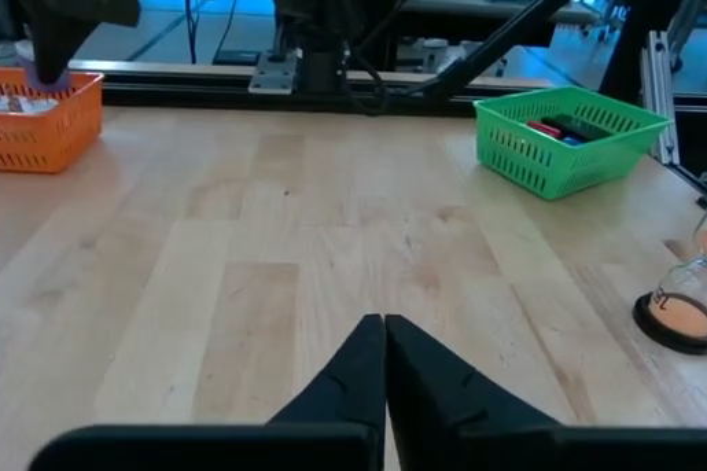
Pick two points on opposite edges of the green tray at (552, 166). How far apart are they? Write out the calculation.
Actual size ≈ 16.9 cm
Opposite edges: (479, 156), (671, 123)
Size in pixels = √((671 - 479)² + (156 - 123)²) = 195 px
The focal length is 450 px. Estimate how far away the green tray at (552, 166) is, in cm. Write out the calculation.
Depth = focal length × actual size / size in pixels = 450 × 16.9 / 195 = 39.0 cm
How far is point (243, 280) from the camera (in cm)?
28.3
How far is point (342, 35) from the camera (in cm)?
49.3
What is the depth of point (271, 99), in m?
0.515
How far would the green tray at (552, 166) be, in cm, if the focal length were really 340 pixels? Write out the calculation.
Depth = focal length × actual size / size in pixels = 340 × 16.9 / 195 = 29.5 cm
